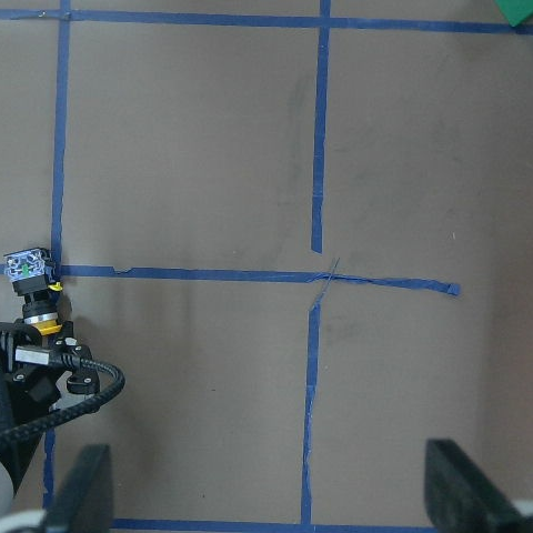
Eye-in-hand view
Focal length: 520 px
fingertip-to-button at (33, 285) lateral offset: left by 7in
